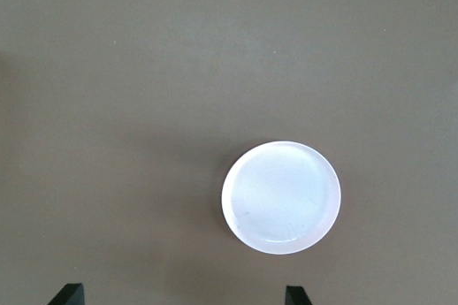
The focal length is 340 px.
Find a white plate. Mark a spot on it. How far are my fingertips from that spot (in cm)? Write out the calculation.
Where the fingertips would meet: at (188, 293), depth ~ 16.4 cm
White plate: at (282, 186), depth ~ 54.6 cm
Forward = object depth - fingertip depth = 54.6 - 16.4 = 38.2 cm
Right of the fingertips ~ 12.5 cm
Down from the fingertips ~ -3.3 cm
Distance = sqrt(forward**2 + right**2 + down**2) = sqrt(38.2**2 + 12.5**2 + (-3.3)**2) = 40.3 cm
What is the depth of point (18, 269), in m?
0.613
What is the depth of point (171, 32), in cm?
51.0
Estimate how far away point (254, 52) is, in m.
0.509
